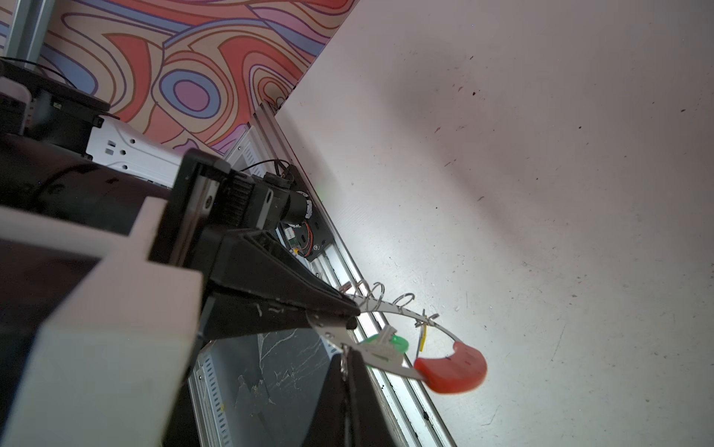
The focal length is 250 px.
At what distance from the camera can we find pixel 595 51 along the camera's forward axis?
308 millimetres

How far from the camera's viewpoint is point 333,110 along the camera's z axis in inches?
20.46

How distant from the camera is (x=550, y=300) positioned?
0.301m

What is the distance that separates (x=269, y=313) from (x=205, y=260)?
0.037 metres

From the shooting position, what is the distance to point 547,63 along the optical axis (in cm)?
33.2

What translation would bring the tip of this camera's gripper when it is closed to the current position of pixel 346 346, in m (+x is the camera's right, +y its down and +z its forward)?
(0.003, 0.002, 0.018)

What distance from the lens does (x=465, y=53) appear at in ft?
1.281

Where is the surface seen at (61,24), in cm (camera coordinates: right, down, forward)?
(-43.6, -29.1, 38.9)

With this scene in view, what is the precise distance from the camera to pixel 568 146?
310 millimetres

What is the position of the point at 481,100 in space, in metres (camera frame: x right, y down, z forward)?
(0.206, -0.170, 0.370)

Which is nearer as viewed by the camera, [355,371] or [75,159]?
[355,371]

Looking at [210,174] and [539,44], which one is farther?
[539,44]

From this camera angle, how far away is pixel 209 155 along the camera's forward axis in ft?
0.375

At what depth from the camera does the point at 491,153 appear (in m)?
0.354

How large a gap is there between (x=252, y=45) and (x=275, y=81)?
0.091 m

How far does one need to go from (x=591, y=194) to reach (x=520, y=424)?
270 millimetres

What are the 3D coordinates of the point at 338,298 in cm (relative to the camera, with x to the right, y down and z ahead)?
(-0.2, 3.9, 13.8)

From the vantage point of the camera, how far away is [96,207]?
0.391 ft

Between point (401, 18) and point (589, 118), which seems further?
point (401, 18)

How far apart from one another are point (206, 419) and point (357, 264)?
0.541 meters

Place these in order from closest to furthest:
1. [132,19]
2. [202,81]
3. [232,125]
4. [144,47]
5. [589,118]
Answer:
[589,118], [132,19], [144,47], [202,81], [232,125]

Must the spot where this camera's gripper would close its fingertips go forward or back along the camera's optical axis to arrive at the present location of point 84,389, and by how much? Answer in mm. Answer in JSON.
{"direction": "back", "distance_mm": 58}

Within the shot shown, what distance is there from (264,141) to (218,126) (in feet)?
0.422

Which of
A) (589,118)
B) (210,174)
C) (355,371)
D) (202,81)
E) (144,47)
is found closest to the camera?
(355,371)

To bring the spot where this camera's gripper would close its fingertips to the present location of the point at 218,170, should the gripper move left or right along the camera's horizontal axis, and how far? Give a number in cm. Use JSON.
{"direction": "left", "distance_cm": 5.6}

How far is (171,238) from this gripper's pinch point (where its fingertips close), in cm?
8.5

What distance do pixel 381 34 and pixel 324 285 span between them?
50.4 cm
